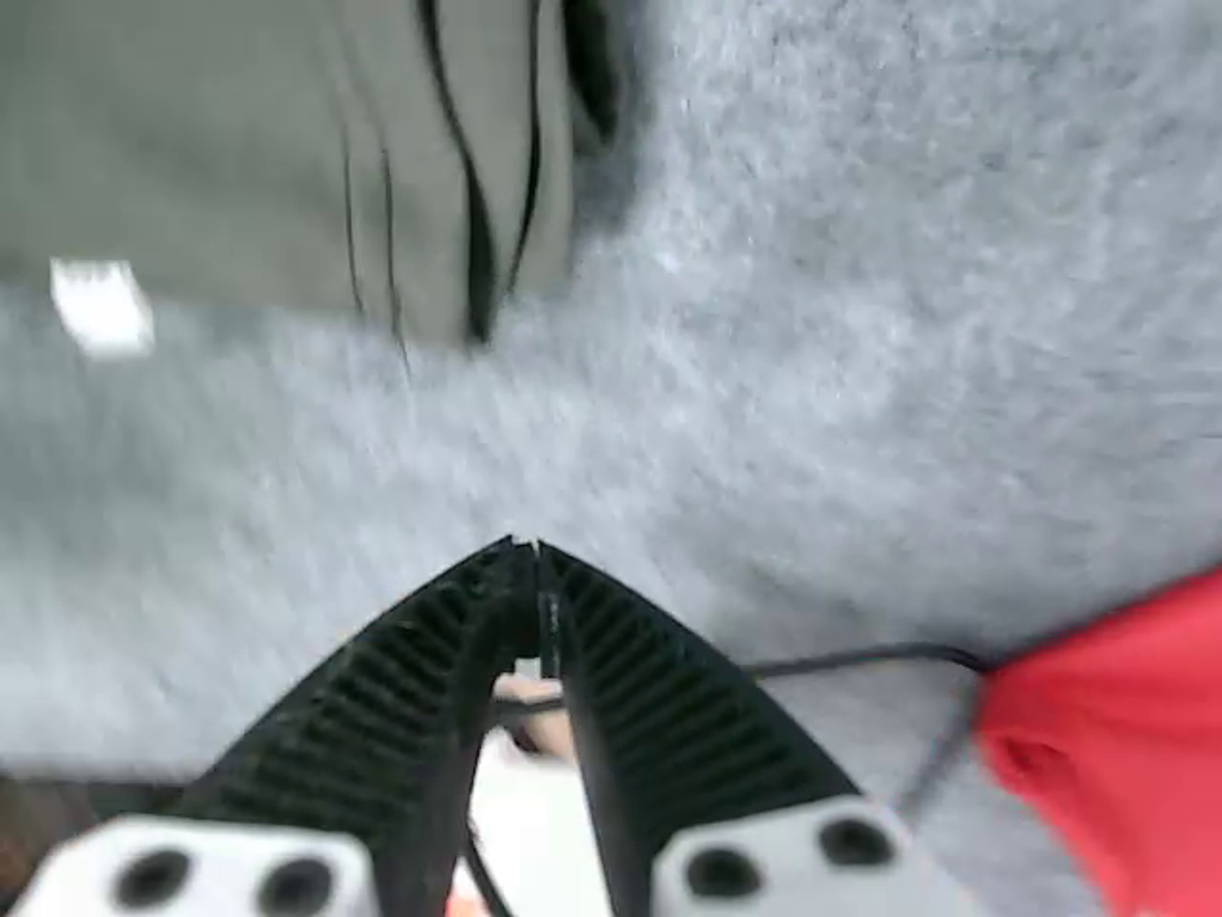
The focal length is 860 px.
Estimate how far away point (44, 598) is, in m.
0.227
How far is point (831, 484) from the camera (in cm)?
19.1
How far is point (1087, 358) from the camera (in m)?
0.173
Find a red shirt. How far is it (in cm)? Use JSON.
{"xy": [1127, 747], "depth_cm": 20.9}
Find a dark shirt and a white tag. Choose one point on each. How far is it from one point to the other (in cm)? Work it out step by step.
Dark shirt: at (289, 155), depth ≈ 16.1 cm
White tag: at (102, 308), depth ≈ 18.0 cm
Offset across the image ≈ 5.2 cm
Depth offset = 18.0 − 16.1 = 1.9 cm
Total distance = √(offset across the image² + depth offset²) = √(5.2² + 1.9²) = 5.5 cm
